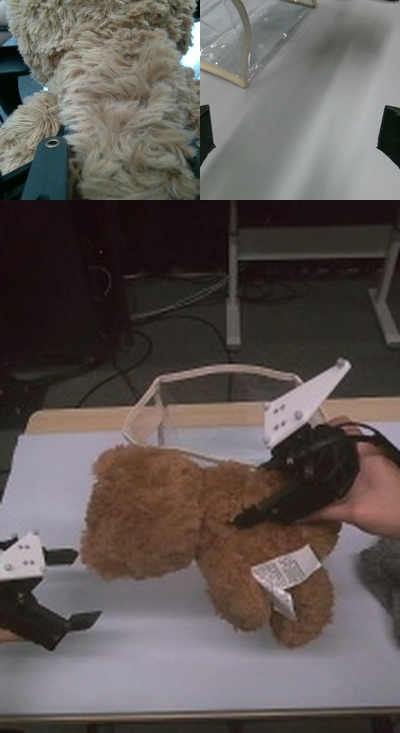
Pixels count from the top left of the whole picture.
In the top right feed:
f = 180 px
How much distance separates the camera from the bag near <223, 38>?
The bag near <223, 38> sits about 300mm away.
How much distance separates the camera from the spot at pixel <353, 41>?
Close to 314mm.
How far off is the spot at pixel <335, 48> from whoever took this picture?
300mm or so.
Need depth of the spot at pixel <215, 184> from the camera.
Depth: 168mm.
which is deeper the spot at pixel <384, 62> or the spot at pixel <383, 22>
It's the spot at pixel <383, 22>.
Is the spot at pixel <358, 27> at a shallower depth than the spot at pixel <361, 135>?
No
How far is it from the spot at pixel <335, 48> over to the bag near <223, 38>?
The distance is about 190mm.
